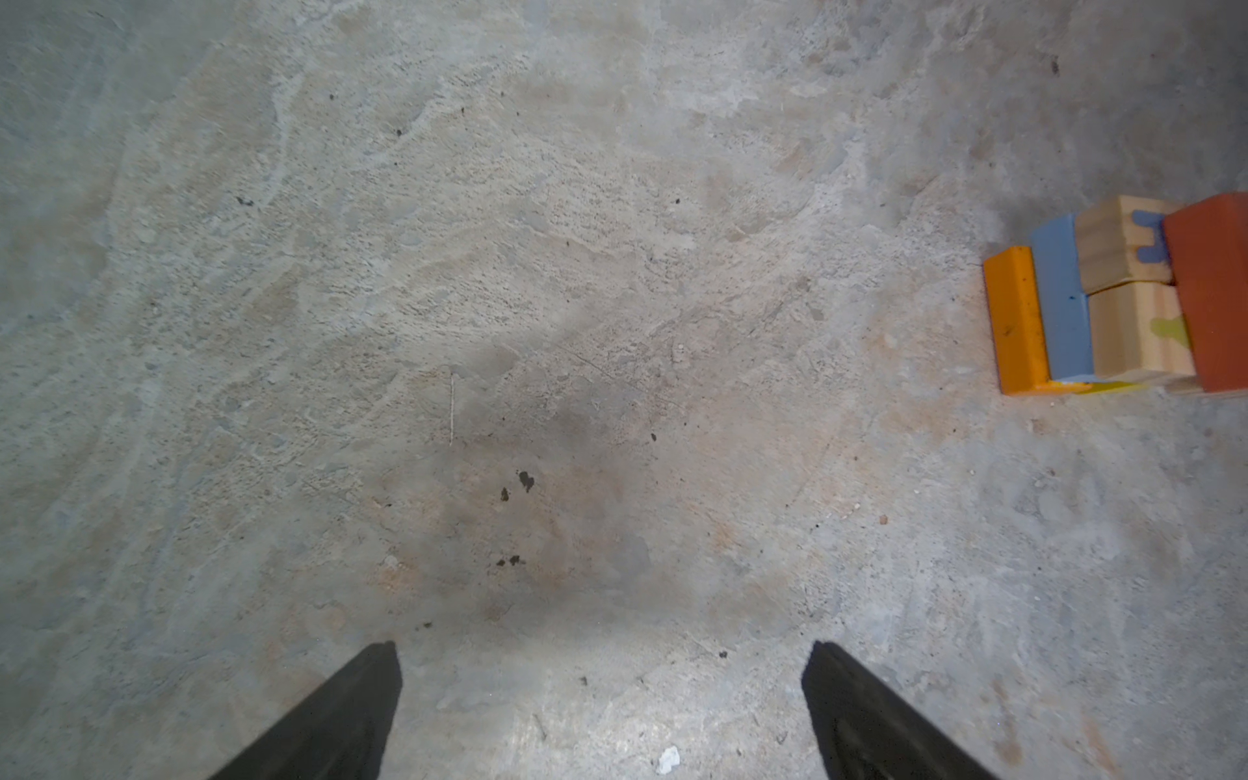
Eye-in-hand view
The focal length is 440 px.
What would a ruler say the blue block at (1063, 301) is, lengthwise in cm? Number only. 6.2
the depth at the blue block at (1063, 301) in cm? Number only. 17.3
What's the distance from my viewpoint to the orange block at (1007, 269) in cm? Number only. 18.7
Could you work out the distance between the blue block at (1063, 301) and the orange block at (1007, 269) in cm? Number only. 2.4
